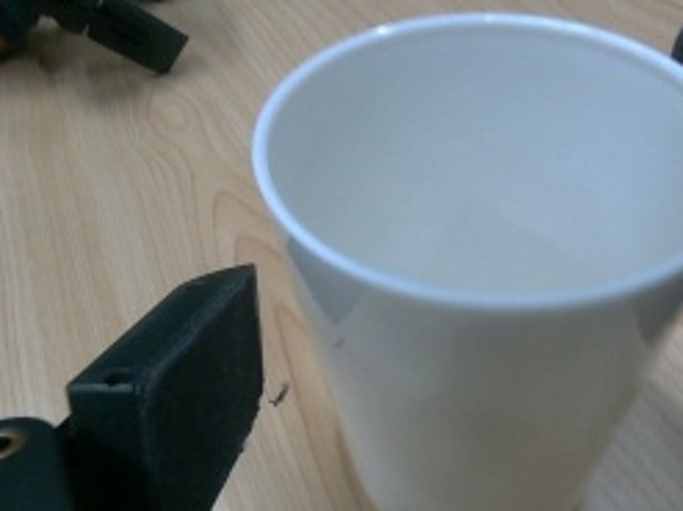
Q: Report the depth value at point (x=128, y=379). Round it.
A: 3 in.
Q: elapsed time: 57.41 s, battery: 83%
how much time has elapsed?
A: the elapsed time is 57.41 seconds.
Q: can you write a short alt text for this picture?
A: a white cup stands on a wood-grain surface beside a black gripper finger.
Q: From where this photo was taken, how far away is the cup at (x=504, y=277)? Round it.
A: 6 in.
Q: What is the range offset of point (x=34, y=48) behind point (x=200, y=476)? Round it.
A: 11 in.
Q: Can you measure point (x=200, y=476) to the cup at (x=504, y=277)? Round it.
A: 4 in.
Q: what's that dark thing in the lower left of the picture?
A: a black gripper finger
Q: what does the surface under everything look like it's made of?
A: light wood or wood laminate
